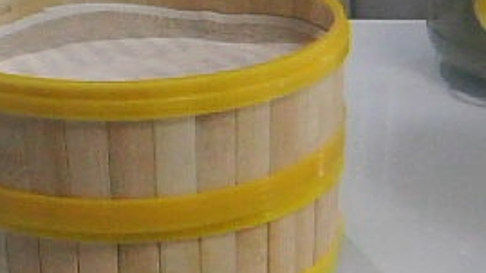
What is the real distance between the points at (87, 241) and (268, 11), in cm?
20.7
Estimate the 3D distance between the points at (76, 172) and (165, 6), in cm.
21.6
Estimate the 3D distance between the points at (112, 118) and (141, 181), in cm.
3.0
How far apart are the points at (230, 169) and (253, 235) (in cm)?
3.9
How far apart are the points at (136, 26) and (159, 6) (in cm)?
1.9
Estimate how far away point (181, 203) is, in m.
0.373
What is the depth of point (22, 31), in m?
0.525
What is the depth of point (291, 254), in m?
0.418
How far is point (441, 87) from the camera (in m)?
0.755
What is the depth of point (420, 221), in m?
0.523
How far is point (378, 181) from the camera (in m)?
0.572
